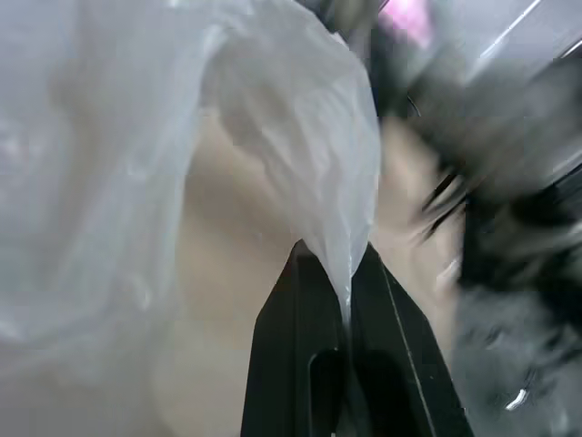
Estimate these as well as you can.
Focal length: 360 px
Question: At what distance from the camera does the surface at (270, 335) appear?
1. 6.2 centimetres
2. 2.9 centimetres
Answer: 1. 6.2 centimetres

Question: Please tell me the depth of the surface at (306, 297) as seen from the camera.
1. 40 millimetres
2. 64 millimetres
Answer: 2. 64 millimetres

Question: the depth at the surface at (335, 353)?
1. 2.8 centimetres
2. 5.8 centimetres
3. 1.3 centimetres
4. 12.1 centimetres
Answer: 2. 5.8 centimetres

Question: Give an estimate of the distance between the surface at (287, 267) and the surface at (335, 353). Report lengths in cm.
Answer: 1.9 centimetres

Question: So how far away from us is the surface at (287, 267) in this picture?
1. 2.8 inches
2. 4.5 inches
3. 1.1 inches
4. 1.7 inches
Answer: 1. 2.8 inches

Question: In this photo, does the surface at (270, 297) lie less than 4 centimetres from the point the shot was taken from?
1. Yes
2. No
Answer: 2. No

